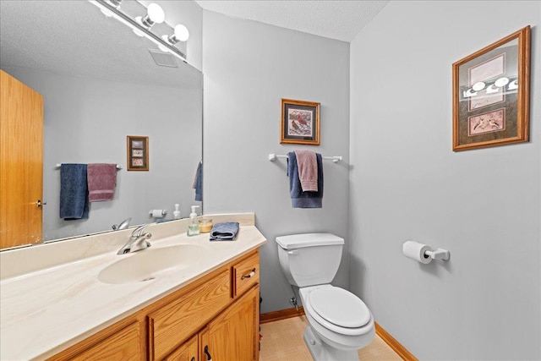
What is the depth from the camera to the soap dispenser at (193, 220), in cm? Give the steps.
Edges: (191, 205), (193, 236)
Actual span parallel to the image plane: about 20.1 cm
Span in pixels = sqrt((193 - 191)^2 + (236 - 205)^2) = 31 px
Focal length: about 190 px
Distance = focal length * actual span / span in pixels = 190 * 20.1 / 31 = 123.2 cm
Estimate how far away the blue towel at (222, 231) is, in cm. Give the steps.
Edges: (210, 231), (239, 231)
Actual span parallel to the image plane: about 17.2 cm
Span in pixels = 239 - 210 = 29 px
Distance = focal length * actual span / span in pixels = 190 * 17.2 / 29 = 112.7 cm
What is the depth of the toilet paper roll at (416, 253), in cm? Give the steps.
Edges: (402, 249), (432, 258)
Actual span parallel to the image plane: about 17.4 cm
Span in pixels = sqrt((432 - 402)^2 + (258 - 249)^2) = 31 px
Distance = focal length * actual span / span in pixels = 190 * 17.4 / 31 = 106.6 cm
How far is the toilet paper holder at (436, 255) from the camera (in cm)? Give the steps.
Edges: (424, 252), (450, 255)
Actual span parallel to the image plane: about 13.7 cm
Span in pixels = sqrt((450 - 424)^2 + (255 - 252)^2) = 26 px
Distance = focal length * actual span / span in pixels = 190 * 13.7 / 26 = 100.1 cm
